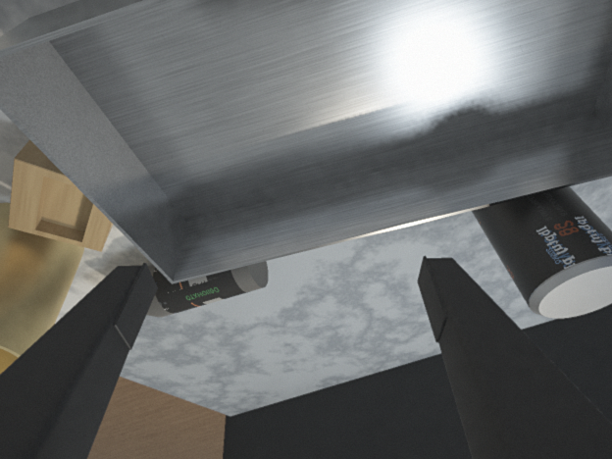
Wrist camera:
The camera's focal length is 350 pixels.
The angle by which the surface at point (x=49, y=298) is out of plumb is 1 deg.
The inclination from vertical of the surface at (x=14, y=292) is 1 deg.
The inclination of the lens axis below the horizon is 44 deg.
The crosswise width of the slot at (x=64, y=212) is 3.0 cm.
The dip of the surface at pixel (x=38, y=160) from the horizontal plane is 89 deg.
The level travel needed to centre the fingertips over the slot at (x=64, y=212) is 17.2 cm.
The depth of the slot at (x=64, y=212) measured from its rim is 1.0 cm.
